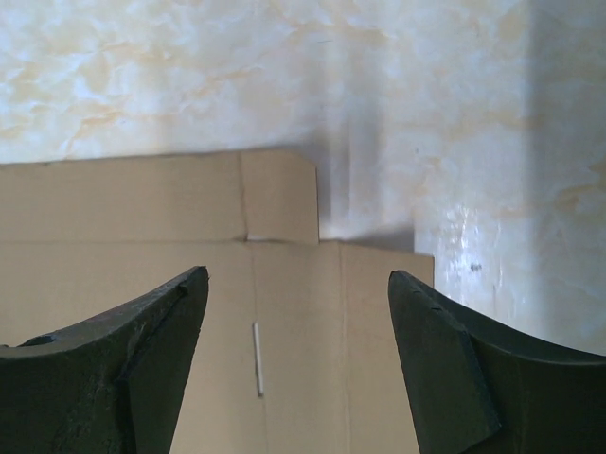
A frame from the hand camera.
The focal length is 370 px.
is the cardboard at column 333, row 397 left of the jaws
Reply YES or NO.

NO

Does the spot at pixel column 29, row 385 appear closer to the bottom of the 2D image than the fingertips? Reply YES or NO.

YES

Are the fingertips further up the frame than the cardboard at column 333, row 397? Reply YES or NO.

YES

